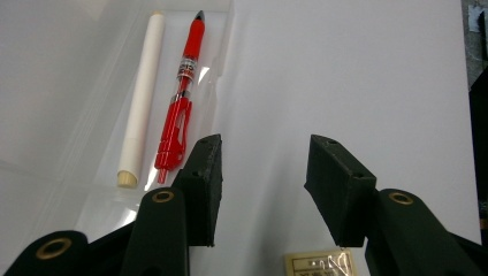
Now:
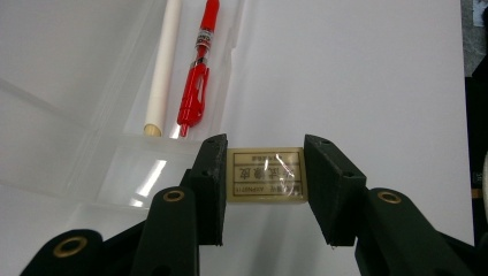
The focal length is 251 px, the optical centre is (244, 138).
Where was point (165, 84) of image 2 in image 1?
[142, 122]
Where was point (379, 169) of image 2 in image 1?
hidden
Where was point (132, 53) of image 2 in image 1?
[109, 84]
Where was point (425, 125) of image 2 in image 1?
[432, 167]
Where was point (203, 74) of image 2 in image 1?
[184, 109]
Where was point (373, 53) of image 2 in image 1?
[372, 82]
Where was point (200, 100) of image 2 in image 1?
[181, 141]
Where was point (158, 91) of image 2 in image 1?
[133, 131]
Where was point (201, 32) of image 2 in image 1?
[184, 61]
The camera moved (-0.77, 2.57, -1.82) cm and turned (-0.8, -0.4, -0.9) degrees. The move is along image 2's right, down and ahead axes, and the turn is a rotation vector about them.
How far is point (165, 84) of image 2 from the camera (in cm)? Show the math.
Match in image 1: (142, 122)
Lens distortion: small
With the camera's turn undone = (142, 122) rotated by (0.8, 0.4, 0.9) degrees = (144, 117)
Disparity in y = 117 - 84 = 33 px
Pixels from centre = 117 - 138 = -21 px
Depth = (focal length * move down - pixels from centre * move ahead) / disparity = (251 * 2.57 - (-21) * (-1.82)) / 33 = (645.07 - 38.22) / 33 = 606.85 / 33 = 18.4 cm
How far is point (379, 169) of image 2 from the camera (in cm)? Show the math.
Match in image 1: hidden, so can't triangulate
Estimated depth ≈ 15.4 cm
